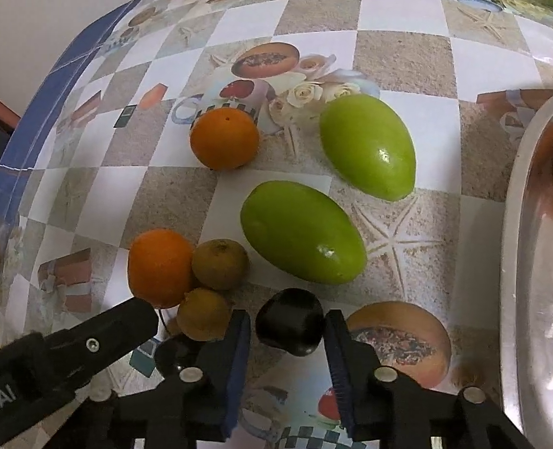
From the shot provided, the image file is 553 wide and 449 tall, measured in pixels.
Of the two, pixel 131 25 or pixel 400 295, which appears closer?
pixel 400 295

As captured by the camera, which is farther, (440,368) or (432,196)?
(432,196)

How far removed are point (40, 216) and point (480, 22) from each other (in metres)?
0.444

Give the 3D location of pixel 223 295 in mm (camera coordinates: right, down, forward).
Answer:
(-28, 36, 150)

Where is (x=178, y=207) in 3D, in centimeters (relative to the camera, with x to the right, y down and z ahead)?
(-6.1, -1.1, 18.0)

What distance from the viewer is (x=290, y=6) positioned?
21.7 centimetres

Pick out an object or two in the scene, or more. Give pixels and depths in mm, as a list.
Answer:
- orange [160, 268]: 132 mm

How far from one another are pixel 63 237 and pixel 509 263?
11.96 inches

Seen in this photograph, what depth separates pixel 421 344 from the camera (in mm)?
112

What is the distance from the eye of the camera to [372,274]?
13.0 cm

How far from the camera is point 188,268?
0.138 meters

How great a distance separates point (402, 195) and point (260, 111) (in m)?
0.106

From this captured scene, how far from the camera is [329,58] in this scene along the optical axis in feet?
0.590

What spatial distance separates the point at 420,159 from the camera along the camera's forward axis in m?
0.139

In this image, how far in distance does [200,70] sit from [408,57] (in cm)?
16.2

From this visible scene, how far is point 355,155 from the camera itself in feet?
0.392

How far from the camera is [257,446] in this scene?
0.116 m

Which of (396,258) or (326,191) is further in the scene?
(326,191)
